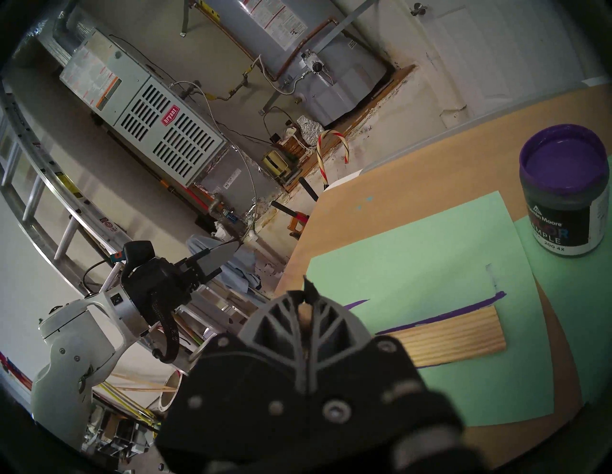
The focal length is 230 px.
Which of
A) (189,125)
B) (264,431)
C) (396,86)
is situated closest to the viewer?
(264,431)

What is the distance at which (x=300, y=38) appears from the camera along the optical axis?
121.4cm

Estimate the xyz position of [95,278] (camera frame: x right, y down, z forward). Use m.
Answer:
(-1.215, 0.276, 1.174)

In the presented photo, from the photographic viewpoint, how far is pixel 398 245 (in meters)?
0.279

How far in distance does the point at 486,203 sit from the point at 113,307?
1.465 feet

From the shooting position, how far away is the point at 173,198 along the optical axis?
162.8 cm

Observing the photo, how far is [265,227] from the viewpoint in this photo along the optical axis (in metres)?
1.447

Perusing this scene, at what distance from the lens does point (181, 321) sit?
56.18 inches

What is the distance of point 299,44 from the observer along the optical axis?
1.199 metres

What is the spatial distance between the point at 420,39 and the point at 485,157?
1.380 m

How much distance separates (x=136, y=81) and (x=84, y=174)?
579 mm

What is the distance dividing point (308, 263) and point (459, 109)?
1.572 meters

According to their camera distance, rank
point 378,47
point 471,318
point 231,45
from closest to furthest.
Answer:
point 471,318 < point 378,47 < point 231,45

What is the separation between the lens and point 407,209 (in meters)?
0.308

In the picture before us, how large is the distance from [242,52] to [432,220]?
6.671 ft

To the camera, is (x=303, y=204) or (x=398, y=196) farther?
(x=303, y=204)

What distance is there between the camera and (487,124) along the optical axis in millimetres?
289

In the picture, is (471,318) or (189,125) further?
(189,125)

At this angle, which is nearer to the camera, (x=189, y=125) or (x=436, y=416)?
(x=436, y=416)

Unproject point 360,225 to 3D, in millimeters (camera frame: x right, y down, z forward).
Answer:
(90, -10, 362)

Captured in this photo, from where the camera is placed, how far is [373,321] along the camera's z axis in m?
0.234

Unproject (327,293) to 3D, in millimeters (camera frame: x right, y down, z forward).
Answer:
(34, 85, 312)

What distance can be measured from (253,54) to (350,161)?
952 millimetres
